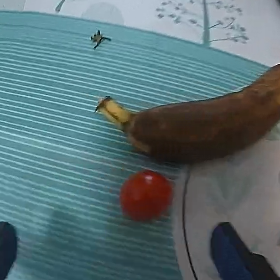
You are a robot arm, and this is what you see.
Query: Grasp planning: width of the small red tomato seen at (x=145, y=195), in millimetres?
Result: 27
